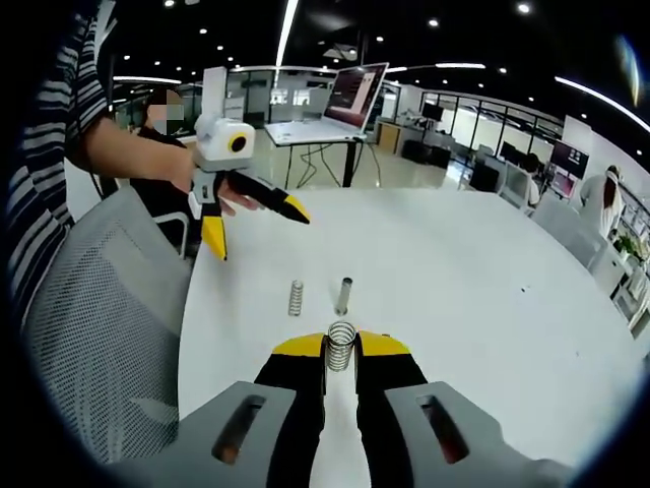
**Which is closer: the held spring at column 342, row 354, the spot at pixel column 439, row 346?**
The held spring at column 342, row 354

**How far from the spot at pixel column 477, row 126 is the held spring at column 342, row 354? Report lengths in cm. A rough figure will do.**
Approx. 597 centimeters

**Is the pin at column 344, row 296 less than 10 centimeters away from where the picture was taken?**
Nope

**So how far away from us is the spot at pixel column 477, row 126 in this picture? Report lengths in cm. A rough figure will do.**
Approx. 391 centimeters

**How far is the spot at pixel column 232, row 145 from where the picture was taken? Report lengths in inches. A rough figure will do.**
Approx. 9 inches

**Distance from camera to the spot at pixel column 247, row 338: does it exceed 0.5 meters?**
Nope

